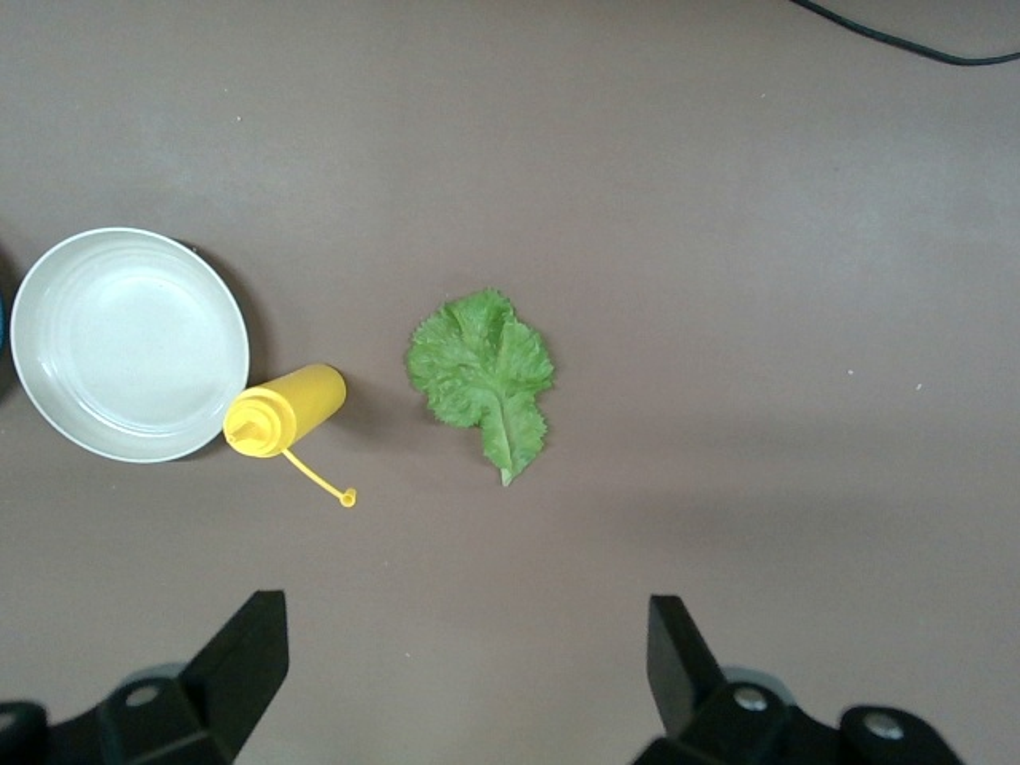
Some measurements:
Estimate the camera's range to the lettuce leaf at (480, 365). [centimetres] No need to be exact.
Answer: 53 centimetres.
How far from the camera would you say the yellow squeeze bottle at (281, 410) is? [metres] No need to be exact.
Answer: 0.40 metres.
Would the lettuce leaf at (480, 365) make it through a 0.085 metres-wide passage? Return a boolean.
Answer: False
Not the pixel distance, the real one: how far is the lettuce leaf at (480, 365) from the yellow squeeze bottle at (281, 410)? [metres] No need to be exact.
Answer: 0.18 metres.
